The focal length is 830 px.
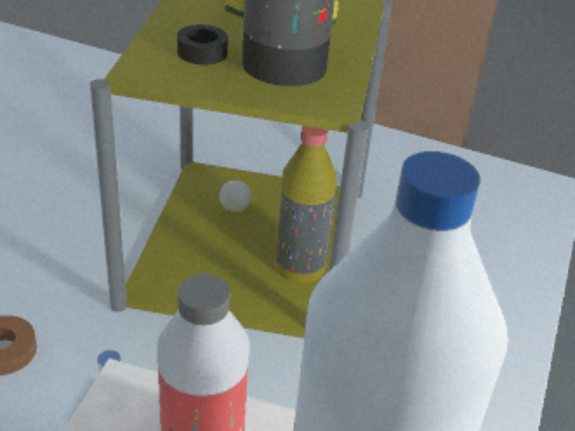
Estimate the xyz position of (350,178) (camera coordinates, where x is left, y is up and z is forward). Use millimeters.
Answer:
(-61, 36, 805)

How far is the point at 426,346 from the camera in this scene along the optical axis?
0.320 metres

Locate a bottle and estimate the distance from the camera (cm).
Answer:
(202, 381), 49.3 cm

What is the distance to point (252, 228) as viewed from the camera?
110.2cm

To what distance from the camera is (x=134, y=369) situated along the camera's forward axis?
2.057 ft

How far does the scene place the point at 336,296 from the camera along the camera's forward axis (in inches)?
13.44

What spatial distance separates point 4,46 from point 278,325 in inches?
31.64

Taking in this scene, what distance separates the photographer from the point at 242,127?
131.2 centimetres

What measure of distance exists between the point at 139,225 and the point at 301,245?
0.801 ft

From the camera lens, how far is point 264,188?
1174 mm

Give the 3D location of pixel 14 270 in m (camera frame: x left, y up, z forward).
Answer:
(0.331, -0.067, 1.024)

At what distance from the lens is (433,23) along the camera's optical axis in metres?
2.427

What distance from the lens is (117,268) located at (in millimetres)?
939
